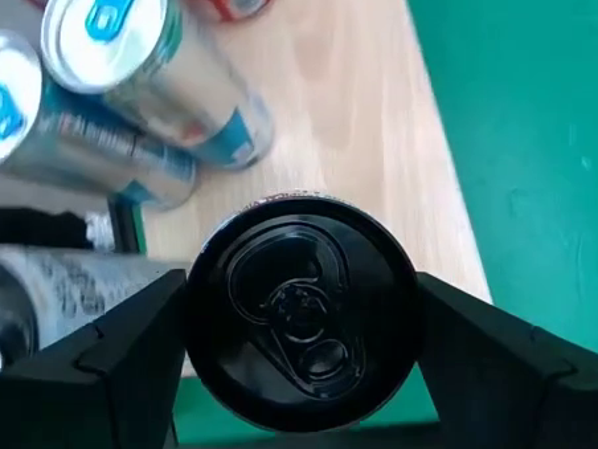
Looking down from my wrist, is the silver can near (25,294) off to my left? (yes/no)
yes
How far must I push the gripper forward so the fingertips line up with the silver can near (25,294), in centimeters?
1.3 centimeters
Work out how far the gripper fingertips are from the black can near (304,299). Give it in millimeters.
12 millimeters
